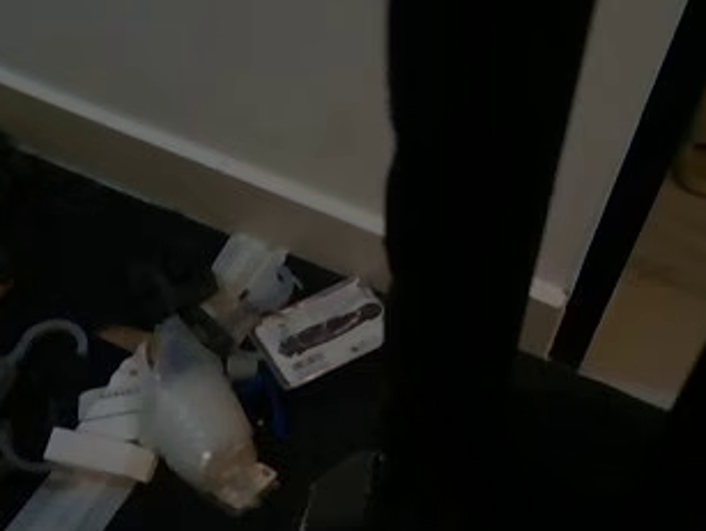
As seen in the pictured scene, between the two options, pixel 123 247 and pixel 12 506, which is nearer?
pixel 12 506

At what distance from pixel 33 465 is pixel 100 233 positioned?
0.820 ft

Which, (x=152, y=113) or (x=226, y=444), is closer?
(x=226, y=444)

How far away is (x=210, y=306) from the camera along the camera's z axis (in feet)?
2.739

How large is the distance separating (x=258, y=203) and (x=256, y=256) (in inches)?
2.05

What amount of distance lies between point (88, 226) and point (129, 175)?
2.49 inches

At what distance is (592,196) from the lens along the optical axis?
0.692 meters

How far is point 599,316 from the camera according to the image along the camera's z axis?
0.775m

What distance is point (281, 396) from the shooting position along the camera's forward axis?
0.789 metres

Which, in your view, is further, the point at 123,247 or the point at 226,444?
the point at 123,247

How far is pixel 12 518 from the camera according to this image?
0.717 metres

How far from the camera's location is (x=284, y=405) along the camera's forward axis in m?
0.785

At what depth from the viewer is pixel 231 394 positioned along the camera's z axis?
74.3 cm

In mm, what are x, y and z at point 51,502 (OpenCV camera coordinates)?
(-235, 185, 728)

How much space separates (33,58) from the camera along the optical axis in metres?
0.881

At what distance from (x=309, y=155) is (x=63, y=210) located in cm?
27.0

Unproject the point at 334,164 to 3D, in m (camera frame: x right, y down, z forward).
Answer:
(-0.016, -0.085, 0.795)

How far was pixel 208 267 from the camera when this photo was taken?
2.866 ft

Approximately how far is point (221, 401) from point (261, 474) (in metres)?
0.066

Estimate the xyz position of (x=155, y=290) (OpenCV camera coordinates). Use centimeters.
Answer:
(-17.5, 2.3, 83.0)

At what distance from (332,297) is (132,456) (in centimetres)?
22.5
